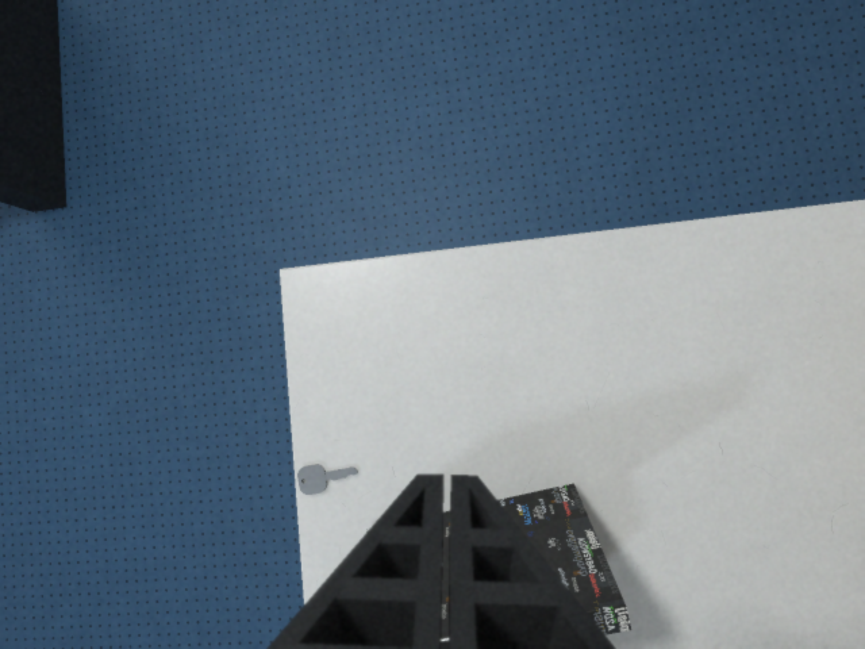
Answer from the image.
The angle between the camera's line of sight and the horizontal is 82°.
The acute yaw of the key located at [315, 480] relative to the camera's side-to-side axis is 11°.
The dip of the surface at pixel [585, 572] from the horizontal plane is 74°.
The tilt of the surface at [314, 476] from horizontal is 0°.
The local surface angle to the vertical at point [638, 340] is 90°.
